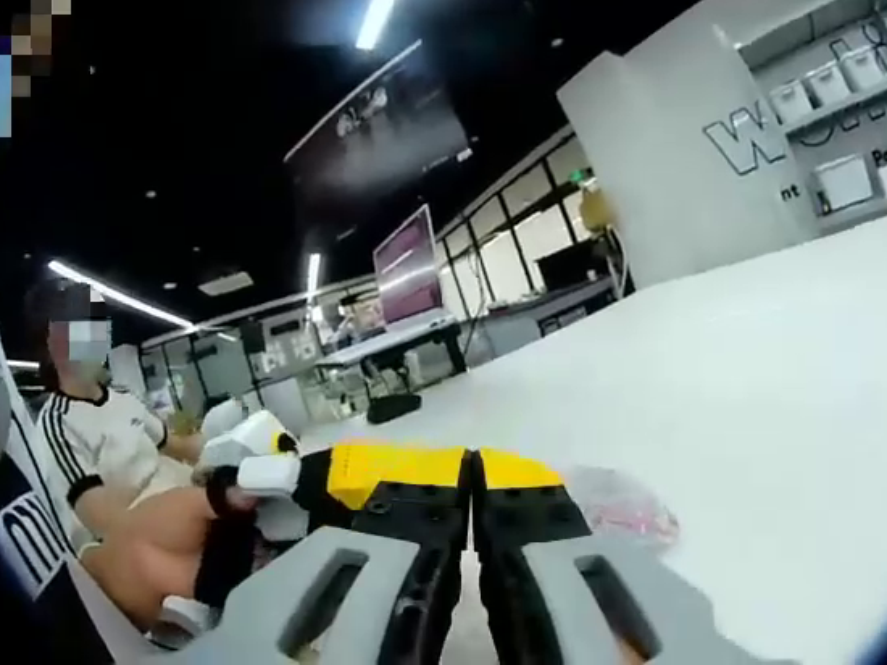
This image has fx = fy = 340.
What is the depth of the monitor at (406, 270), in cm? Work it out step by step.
Actual size ≈ 22.5 cm
Opposite edges: (400, 225), (412, 315)
Size in the image = sqrt((412 - 400)^2 + (315 - 225)^2) = 91 px
Depth = focal length * actual size / size in the image = 340 * 22.5 / 91 = 84.1 cm
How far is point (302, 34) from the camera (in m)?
1.62
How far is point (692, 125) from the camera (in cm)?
213.7
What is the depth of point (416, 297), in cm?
79.3
